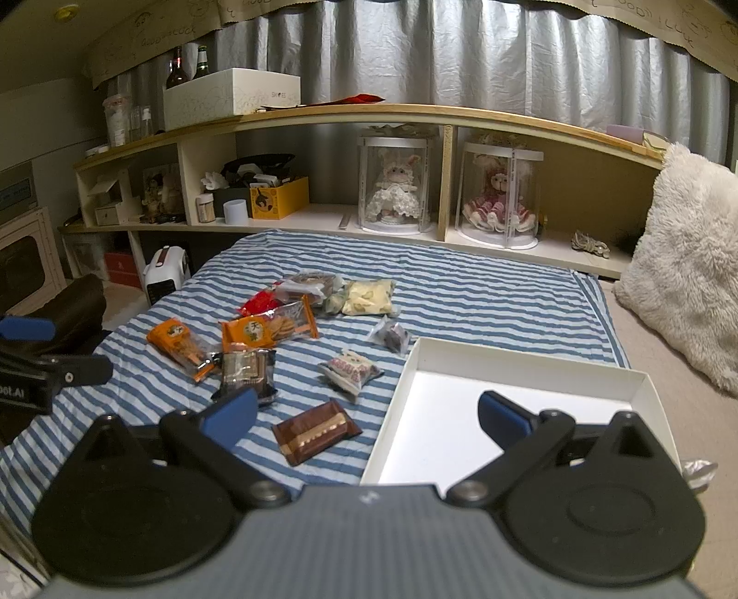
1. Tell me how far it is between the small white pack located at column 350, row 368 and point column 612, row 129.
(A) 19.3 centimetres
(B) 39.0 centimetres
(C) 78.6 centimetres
C
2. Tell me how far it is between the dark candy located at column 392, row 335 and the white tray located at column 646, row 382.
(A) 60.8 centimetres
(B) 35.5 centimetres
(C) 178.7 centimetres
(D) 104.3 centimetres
B
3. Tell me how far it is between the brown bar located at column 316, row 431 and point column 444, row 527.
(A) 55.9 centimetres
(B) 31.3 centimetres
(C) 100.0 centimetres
B
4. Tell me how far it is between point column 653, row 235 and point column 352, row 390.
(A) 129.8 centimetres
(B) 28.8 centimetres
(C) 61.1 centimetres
C
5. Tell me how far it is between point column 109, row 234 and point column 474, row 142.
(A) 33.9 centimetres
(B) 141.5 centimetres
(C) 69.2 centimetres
B
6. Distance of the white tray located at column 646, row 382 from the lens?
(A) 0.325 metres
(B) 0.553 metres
A
